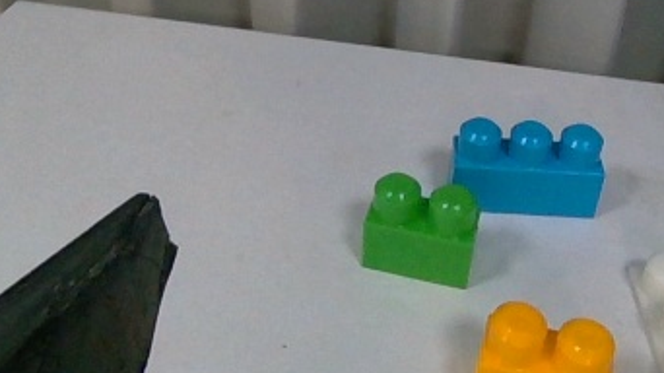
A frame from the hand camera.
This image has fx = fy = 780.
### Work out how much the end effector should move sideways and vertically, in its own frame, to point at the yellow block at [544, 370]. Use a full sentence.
The alignment correction needed for the yellow block at [544, 370] in the gripper's own frame is 5.6 centimetres to the right and 23.3 centimetres down.

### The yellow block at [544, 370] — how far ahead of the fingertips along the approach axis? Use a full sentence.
The forward distance from the fingertips along the approach axis to the yellow block at [544, 370] is 16.7 centimetres.

